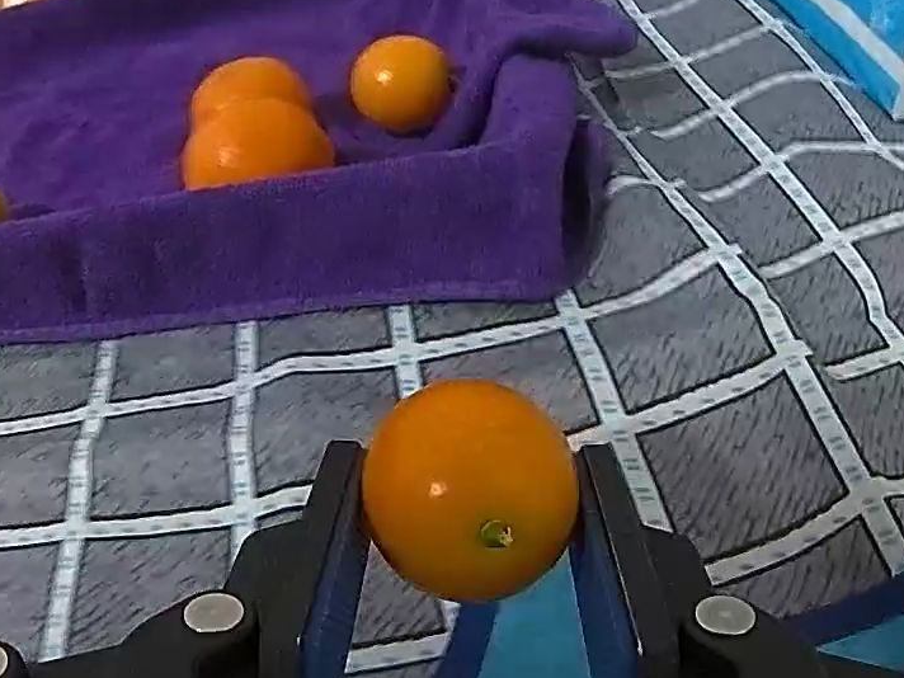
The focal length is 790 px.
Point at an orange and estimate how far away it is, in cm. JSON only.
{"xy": [471, 494], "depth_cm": 9.8}
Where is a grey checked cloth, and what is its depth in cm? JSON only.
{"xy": [852, 345], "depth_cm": 17.3}
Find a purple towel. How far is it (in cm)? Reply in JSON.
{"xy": [56, 99], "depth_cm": 31.4}
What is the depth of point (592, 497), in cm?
10.3
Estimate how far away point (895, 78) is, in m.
0.23
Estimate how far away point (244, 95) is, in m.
0.24
